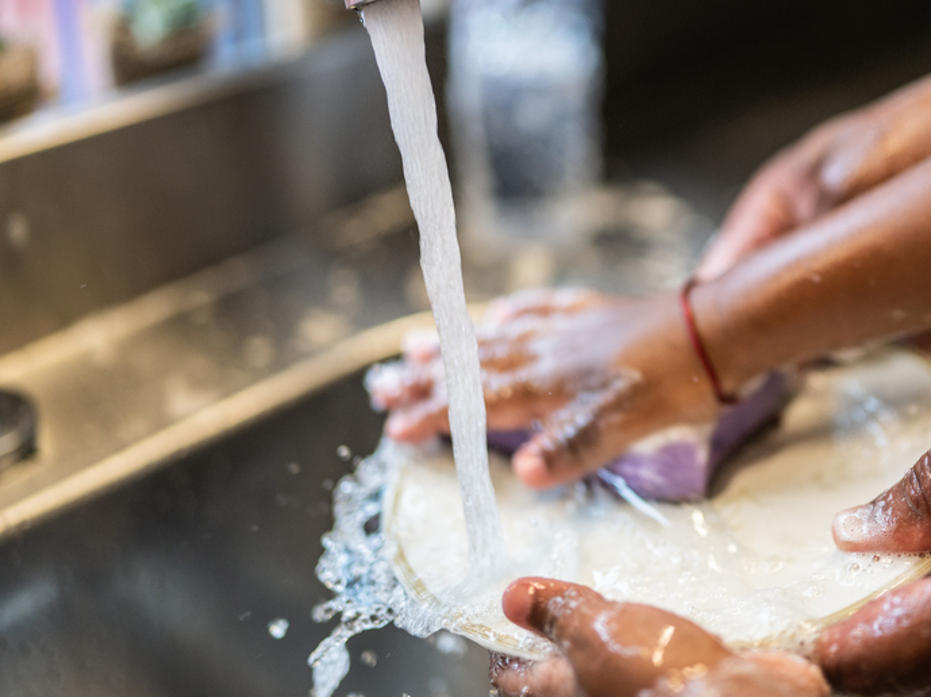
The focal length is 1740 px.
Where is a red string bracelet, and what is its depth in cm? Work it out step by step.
Position in the image: (700, 342)
Edges: (681, 284), (723, 404)
Apparent span = √((723 - 681)² + (404 - 284)²) = 127 px
True span ≈ 4.6 cm
Depth = focal length × true span / apparent span = 1740 × 4.6 / 127 = 63.0 cm
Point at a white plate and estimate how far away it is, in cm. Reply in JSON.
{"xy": [708, 542], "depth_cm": 57.5}
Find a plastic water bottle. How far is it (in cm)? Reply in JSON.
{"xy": [522, 10], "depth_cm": 97.8}
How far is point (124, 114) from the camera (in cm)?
74.6
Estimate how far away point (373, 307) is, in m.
0.804
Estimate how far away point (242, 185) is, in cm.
81.4
